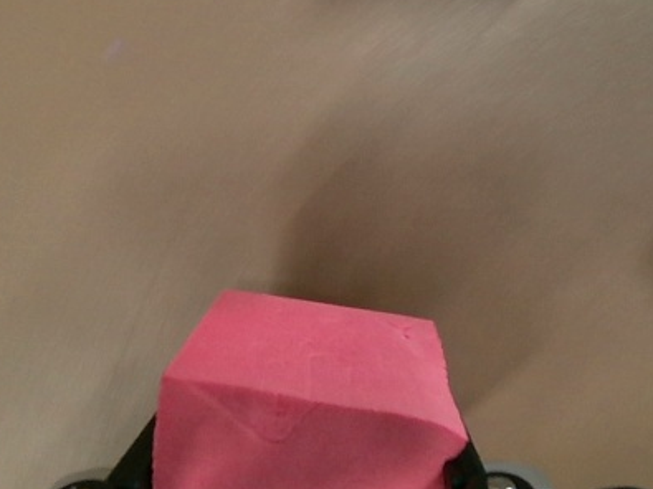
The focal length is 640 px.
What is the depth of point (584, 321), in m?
0.200
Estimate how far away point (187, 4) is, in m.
0.193
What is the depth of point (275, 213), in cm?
20.0
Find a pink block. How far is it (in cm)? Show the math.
Pixel: (309, 430)
Edges: (156, 438), (463, 445)
Span in the image = sqrt((463 - 156)**2 + (445 - 438)**2) = 307 px
True span ~ 5.9 cm
Distance = focal length * true span / span in the image = 640 * 5.9 / 307 = 12.3 cm
